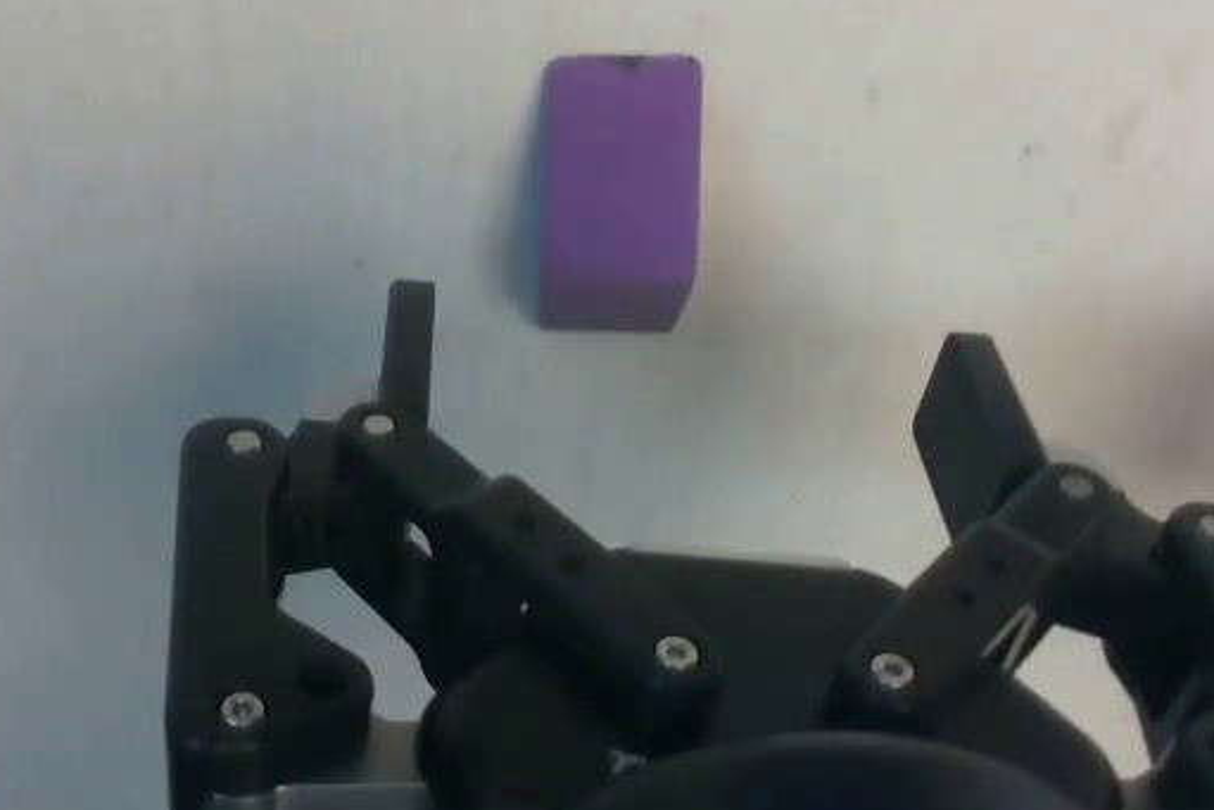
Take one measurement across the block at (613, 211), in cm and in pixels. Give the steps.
Actual size ~ 5.6 cm
Edge pixels: (610, 331), (617, 56)
Size in pixels = sqrt((617 - 610)**2 + (331 - 56)**2) = 275 px
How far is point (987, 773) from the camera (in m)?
0.120
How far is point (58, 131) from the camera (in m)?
0.282
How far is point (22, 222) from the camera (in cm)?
29.4
